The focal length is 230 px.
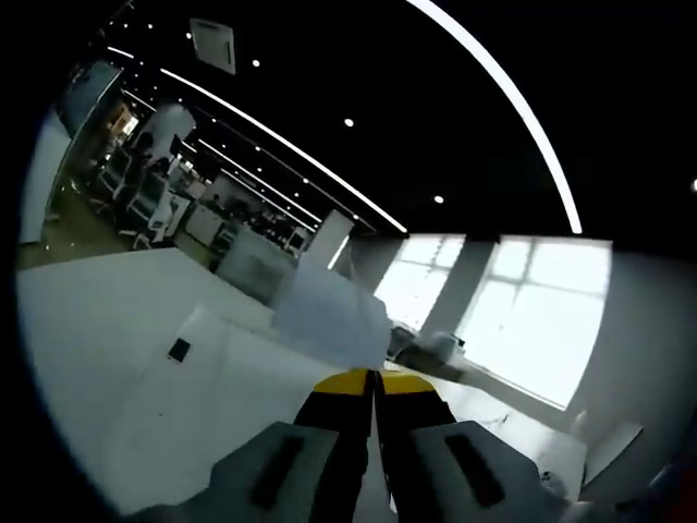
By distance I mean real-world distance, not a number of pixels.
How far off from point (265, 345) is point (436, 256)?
4.258 m

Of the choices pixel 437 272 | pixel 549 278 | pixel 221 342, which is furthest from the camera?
pixel 437 272

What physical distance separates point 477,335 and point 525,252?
1.294 metres

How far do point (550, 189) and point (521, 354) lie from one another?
6.518 feet

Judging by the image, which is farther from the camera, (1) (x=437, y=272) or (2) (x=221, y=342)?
(1) (x=437, y=272)

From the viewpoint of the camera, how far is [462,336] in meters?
2.825

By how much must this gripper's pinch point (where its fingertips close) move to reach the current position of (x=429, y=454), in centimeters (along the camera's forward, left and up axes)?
(-8.1, -1.8, 0.1)

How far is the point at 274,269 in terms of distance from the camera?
114.3 cm

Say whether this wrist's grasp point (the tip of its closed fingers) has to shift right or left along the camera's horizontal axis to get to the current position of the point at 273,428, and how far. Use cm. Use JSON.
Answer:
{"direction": "left", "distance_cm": 2.6}

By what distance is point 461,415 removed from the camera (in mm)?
770

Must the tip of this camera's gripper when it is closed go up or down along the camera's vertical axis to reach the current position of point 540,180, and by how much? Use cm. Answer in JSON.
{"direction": "up", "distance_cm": 103.6}

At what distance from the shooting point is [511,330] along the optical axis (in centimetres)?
225.5

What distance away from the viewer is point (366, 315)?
0.421 metres

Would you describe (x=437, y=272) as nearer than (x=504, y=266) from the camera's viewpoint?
No

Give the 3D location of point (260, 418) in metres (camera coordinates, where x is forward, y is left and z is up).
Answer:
(0.117, 0.073, -0.106)

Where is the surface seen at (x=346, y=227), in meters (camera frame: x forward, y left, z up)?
(5.994, 0.566, 0.915)

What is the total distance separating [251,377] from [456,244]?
415.6 cm

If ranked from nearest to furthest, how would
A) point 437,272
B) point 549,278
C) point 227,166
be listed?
point 549,278 < point 437,272 < point 227,166

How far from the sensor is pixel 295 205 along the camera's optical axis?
17.832ft

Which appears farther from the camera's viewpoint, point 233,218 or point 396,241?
point 396,241

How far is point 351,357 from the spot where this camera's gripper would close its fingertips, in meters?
0.262

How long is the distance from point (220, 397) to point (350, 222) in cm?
602.2

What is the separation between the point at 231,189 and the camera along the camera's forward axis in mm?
4562

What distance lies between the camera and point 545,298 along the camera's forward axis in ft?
6.775

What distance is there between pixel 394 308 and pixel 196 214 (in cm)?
477.6

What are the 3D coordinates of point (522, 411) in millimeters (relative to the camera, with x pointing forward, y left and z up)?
(1572, -1543, -1497)

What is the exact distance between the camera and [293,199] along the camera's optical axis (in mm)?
5386
